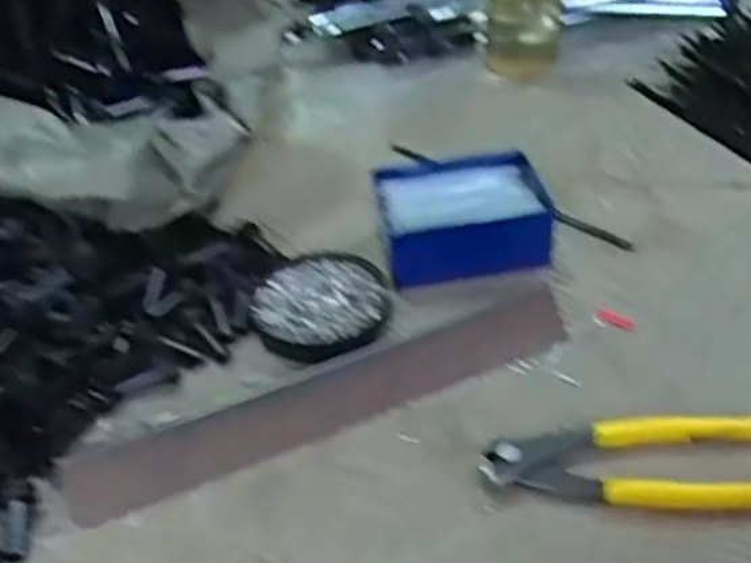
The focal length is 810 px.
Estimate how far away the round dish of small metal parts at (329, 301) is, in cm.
50.3
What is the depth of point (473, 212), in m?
0.516
